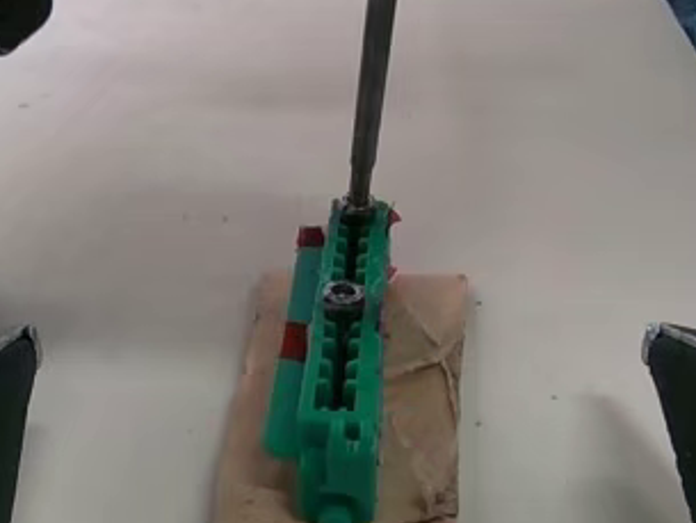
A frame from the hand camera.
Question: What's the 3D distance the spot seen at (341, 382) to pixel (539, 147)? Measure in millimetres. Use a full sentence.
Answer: Measured in 3D, the distance from the spot seen at (341, 382) to pixel (539, 147) is 73 millimeters.

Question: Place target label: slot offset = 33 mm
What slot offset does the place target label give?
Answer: The label gives a slot offset of 33 mm.

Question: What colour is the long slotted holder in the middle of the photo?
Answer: The slotted holder is green.

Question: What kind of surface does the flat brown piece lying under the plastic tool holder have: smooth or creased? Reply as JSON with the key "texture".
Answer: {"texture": "creased"}

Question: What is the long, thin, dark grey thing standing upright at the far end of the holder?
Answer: A metal rod

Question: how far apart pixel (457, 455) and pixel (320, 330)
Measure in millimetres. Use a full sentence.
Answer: As the crow flies, pixel (457, 455) to pixel (320, 330) is 21 millimeters.

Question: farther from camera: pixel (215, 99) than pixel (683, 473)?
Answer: Yes

